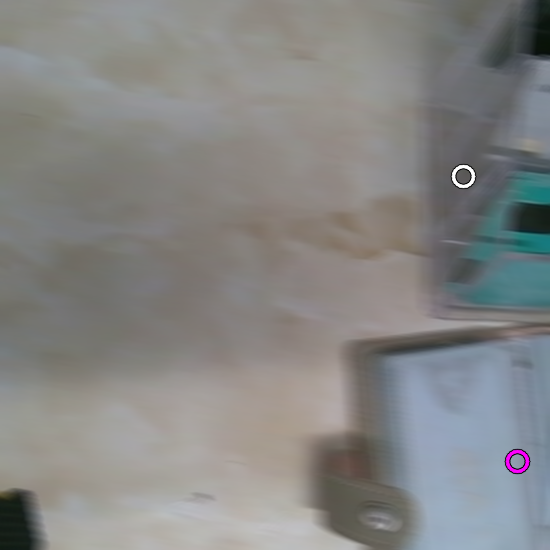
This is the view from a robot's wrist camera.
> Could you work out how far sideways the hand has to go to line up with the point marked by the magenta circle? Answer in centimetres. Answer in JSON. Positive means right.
{"right_cm": 9.3}
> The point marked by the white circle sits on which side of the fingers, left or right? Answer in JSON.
{"estimate": "right"}
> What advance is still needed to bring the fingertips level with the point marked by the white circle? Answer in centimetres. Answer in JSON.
{"estimate_cm": 14.5}
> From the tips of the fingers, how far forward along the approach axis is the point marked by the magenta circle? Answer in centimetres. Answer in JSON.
{"estimate_cm": 10.7}
